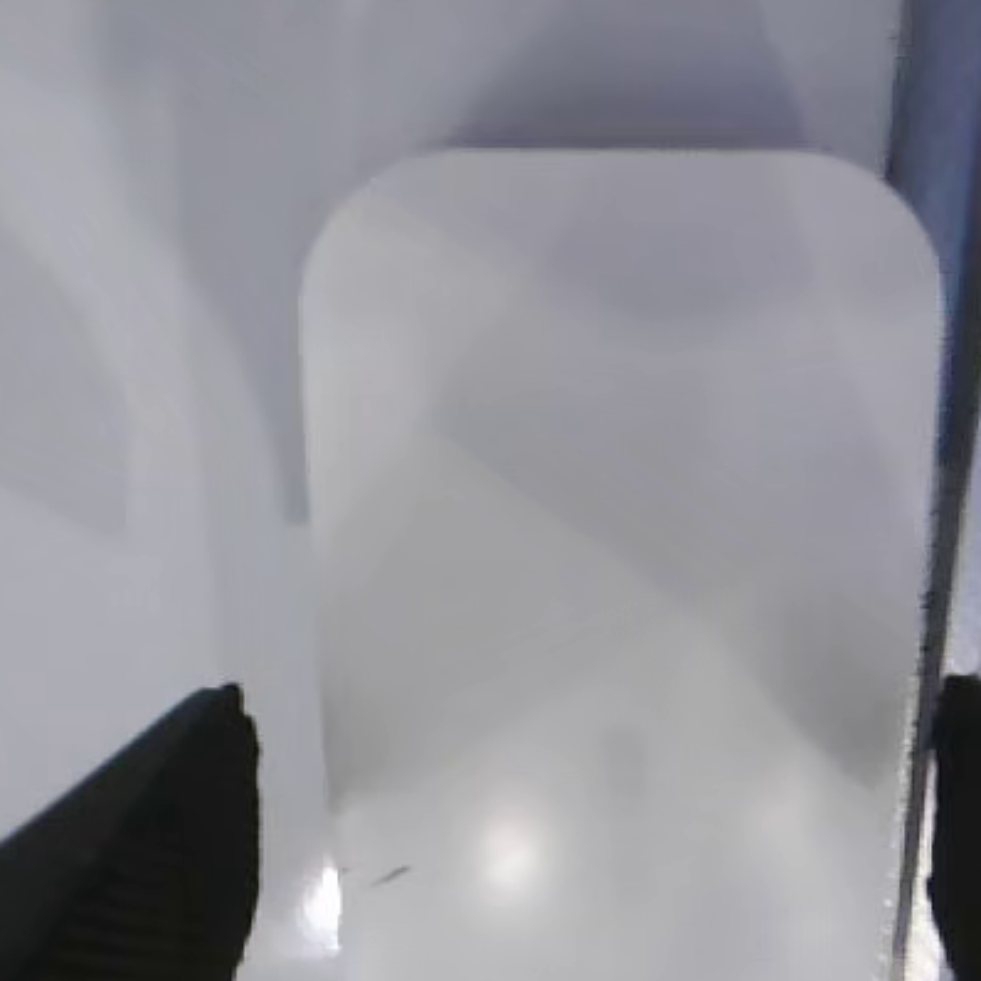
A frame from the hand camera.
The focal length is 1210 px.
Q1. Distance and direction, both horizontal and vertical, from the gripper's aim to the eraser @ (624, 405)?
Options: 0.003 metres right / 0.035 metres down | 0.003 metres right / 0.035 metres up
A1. 0.003 metres right / 0.035 metres up

